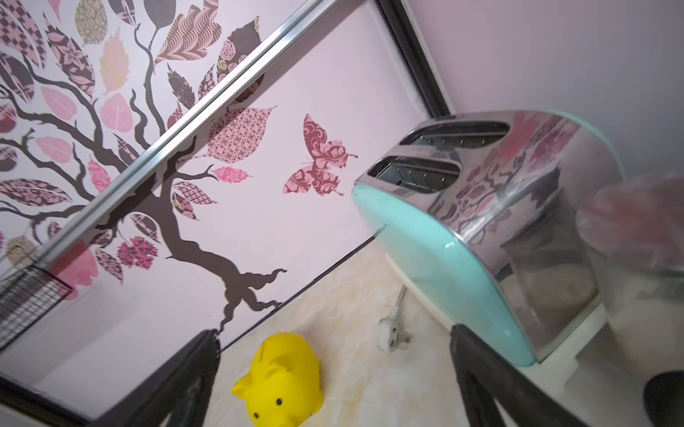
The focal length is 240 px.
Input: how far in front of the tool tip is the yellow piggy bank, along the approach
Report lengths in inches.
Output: Approximately 4.3 inches
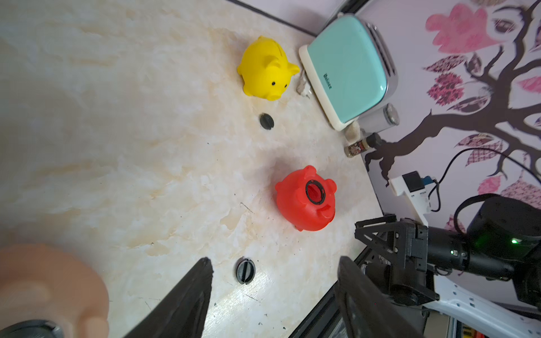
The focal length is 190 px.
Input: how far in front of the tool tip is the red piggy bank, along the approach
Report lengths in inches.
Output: Approximately 7.9 inches
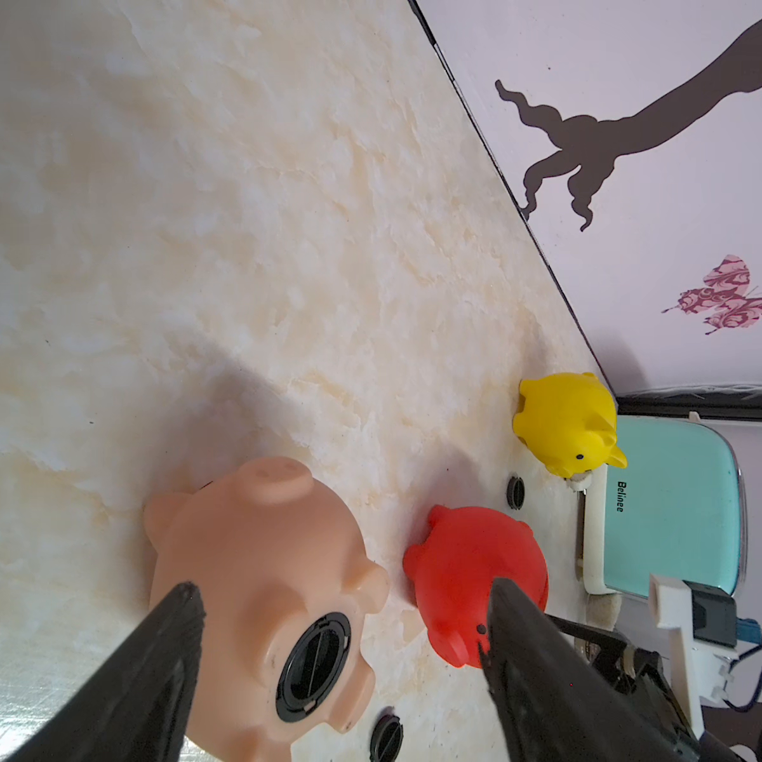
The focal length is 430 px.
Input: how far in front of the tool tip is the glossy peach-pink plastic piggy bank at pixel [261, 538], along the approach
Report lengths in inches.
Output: Approximately 2.5 inches
